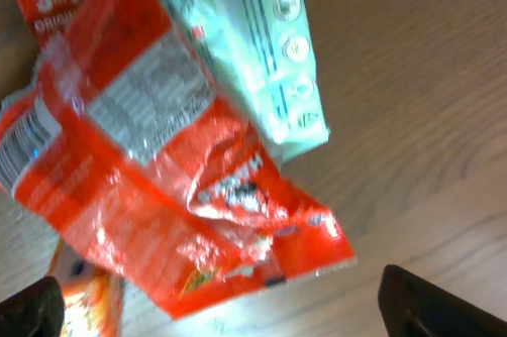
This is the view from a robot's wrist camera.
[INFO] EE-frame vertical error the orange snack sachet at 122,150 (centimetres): up 3.1
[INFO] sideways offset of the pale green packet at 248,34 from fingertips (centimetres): right 1.6
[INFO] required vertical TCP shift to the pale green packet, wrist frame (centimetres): up 7.0
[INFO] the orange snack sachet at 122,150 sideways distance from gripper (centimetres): left 3.4
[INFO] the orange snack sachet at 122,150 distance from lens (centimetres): 12.1
